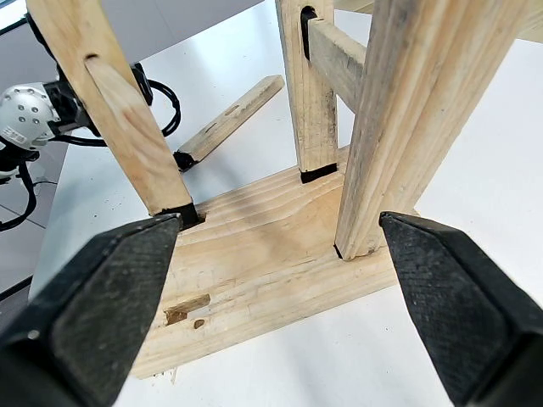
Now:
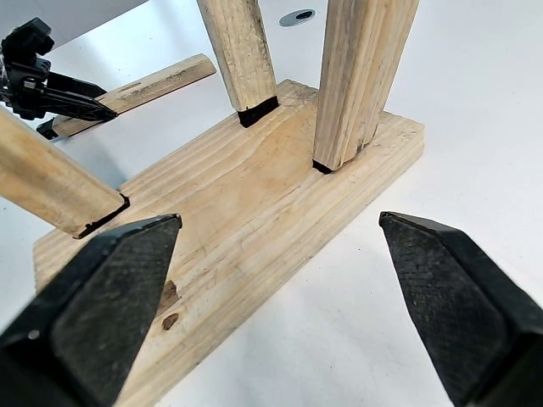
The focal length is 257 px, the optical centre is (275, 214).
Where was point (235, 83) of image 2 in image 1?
[305, 153]
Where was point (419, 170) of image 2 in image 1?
hidden
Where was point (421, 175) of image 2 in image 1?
hidden
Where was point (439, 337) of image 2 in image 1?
on the gripper
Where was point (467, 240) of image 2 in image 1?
on the gripper
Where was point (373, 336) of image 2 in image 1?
out of view
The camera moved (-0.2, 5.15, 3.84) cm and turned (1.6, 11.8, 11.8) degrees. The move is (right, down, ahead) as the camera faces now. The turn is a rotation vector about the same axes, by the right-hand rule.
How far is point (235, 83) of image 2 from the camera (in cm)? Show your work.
In image 1: (305, 153)
Lens distortion: small
Corrected for the turn = (305, 153) rotated by (-1.6, -11.8, -11.8) degrees = (240, 161)
Shift in y = 161 − 83 = 78 px
Pixels from centre = 161 − 214 = -53 px
Depth = (focal length × move down − pixels from centre × move ahead) / shift = (257 × 5.15 − (-53) × 3.84) / 78 = (1323.55 − (-203.52)) / 78 = 1527.07 / 78 = 19.6 cm
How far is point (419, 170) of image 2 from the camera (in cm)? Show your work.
In image 1: hidden, so can't triangulate
Depth by eye ≈ 17.8 cm
